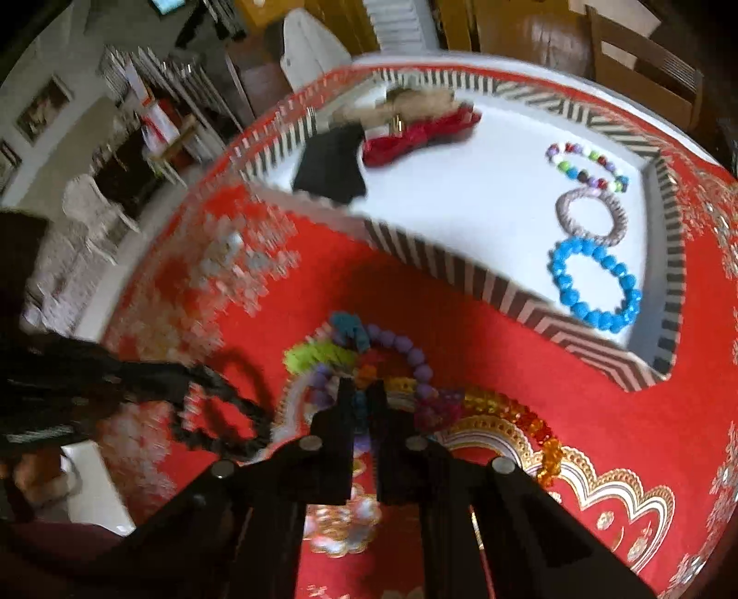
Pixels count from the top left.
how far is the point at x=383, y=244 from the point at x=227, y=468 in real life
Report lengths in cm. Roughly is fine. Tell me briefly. 14cm or so.
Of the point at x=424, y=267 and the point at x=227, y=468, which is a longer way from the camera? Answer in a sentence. The point at x=424, y=267 is the more distant one.
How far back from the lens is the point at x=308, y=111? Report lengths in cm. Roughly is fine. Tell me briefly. Depth: 32cm.
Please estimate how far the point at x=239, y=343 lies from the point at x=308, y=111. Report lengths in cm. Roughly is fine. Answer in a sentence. I'd say 33cm.
